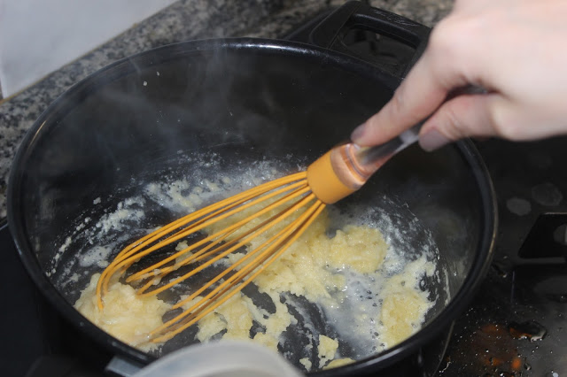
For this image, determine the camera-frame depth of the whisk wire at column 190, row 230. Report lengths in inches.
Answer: 16.3 inches
